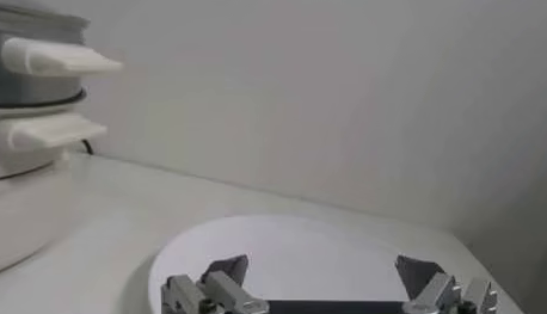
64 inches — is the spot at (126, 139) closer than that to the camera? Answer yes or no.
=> Yes
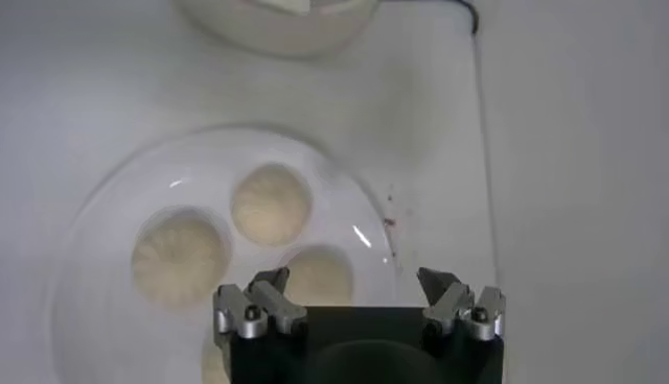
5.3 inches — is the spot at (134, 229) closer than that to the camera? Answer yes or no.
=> No
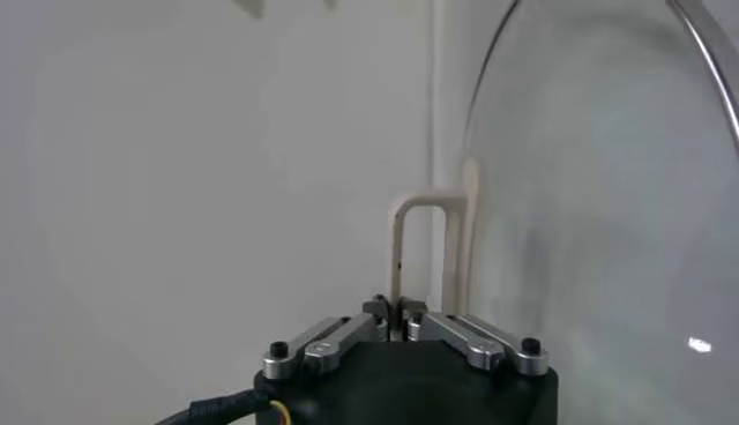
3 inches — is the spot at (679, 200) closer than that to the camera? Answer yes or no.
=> No
